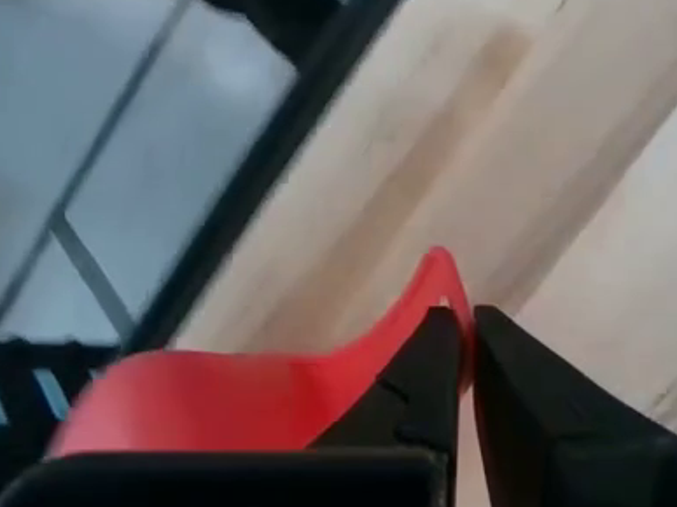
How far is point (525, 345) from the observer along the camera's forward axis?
0.084 metres

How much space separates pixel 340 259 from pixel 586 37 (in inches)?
3.83

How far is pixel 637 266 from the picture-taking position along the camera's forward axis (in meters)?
0.129

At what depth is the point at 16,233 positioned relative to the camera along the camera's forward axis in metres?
2.013

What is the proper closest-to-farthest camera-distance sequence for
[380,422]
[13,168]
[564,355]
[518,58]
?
[380,422]
[564,355]
[518,58]
[13,168]

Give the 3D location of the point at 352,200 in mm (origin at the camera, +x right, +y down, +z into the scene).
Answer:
(5, -17, 183)

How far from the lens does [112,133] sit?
70.55 inches

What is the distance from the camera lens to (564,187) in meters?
0.143

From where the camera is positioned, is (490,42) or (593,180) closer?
(593,180)

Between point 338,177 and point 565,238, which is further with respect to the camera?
point 338,177

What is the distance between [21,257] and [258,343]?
2021 mm

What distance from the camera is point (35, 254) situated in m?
1.919

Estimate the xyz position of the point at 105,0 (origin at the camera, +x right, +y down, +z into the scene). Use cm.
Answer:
(-76.5, -84.0, 196.0)

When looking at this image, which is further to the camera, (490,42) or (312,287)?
(312,287)

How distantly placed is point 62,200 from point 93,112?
29.1 centimetres

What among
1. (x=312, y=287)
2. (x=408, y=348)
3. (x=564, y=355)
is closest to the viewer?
(x=408, y=348)

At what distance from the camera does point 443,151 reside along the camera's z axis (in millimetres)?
166

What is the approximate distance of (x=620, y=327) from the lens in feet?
0.424

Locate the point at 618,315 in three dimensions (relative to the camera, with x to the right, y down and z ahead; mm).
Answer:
(67, 15, 130)

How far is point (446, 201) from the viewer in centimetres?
16.3

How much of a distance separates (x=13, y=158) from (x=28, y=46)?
437 millimetres

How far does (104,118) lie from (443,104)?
6.115 feet

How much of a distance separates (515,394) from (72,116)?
2120 millimetres
